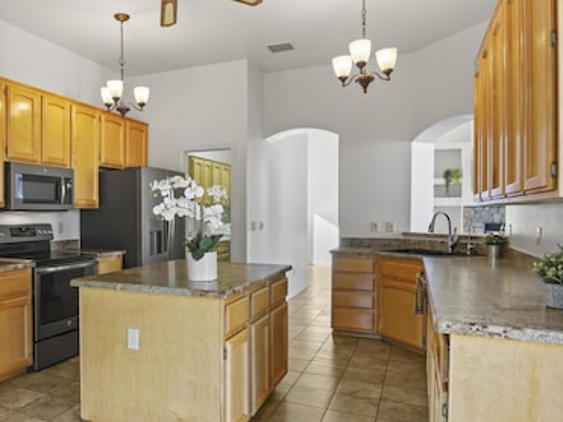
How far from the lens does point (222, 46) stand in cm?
466

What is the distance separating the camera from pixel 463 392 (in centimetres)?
158

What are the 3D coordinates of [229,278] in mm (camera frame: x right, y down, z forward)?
(-301, 382, 2546)

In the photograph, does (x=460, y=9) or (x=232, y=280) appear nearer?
(x=232, y=280)

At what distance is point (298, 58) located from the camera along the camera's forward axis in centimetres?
515

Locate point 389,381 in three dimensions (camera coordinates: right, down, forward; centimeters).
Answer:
(77, 127, 354)

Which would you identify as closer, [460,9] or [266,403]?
[266,403]

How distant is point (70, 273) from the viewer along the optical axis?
3.61m

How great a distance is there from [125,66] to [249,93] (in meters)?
1.48

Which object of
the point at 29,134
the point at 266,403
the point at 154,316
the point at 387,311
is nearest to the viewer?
the point at 154,316

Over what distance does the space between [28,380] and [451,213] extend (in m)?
6.54

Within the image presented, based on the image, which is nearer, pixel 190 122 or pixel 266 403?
pixel 266 403

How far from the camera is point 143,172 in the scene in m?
4.42

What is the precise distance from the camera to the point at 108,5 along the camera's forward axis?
3533mm

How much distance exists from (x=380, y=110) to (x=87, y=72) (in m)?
3.28

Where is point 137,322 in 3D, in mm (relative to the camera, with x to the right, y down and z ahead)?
(-769, 594, 2311)

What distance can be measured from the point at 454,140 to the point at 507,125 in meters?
5.73

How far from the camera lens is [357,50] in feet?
10.6

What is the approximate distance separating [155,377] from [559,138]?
2.00 m

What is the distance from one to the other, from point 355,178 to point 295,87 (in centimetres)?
132

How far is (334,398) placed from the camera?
3163 millimetres

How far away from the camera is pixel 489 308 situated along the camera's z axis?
1807mm

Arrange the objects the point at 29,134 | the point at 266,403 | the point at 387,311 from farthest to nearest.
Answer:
the point at 387,311
the point at 29,134
the point at 266,403
